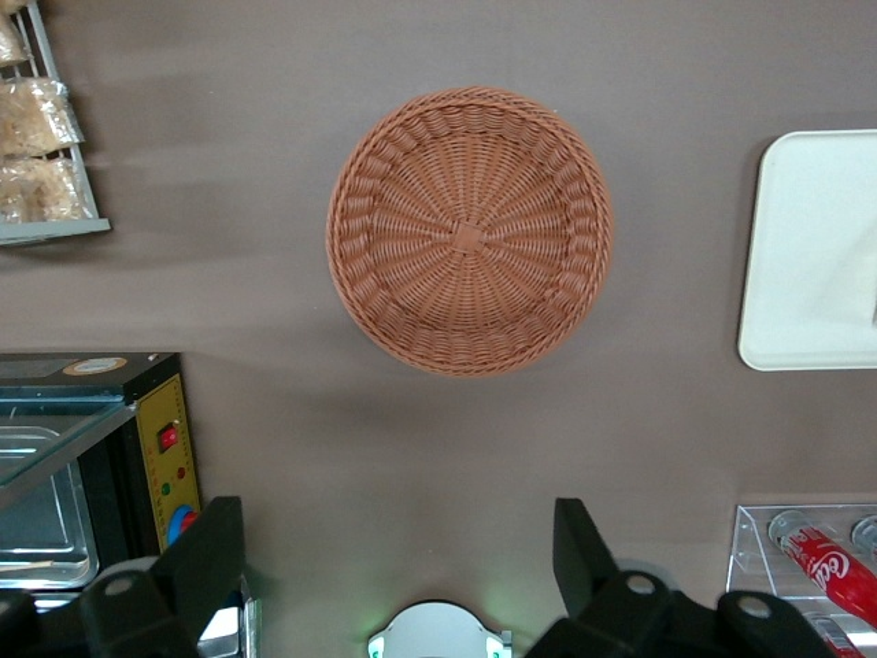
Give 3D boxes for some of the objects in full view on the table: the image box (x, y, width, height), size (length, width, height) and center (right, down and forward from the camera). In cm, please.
1. round wicker basket: [328, 88, 285, 289], [28.3, 28.1, 5.9], [3.1, -9.6, 57.1] cm

